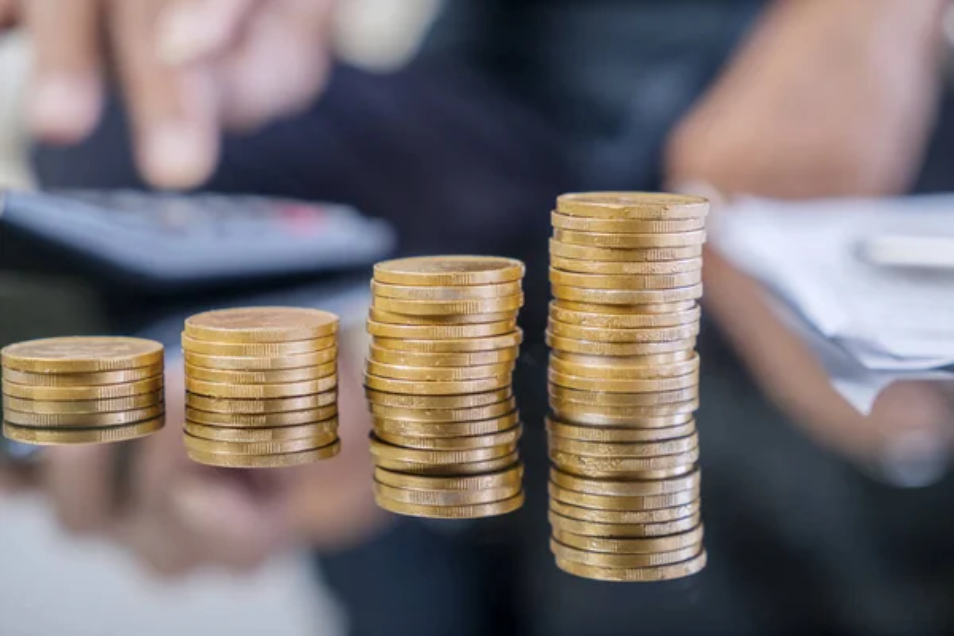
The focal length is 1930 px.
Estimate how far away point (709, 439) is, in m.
0.51
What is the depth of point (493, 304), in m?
0.53
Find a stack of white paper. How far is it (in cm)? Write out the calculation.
Position in the image: (854, 282)
Endpoints: (730, 205), (953, 342)
Size in pixels = sqrt((953 - 730)**2 + (342 - 205)**2) = 262 px
Real size ~ 9.0 cm
Distance = focal length * real size / size in pixels = 1930 * 9.0 / 262 = 66.3 cm
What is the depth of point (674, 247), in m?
0.54
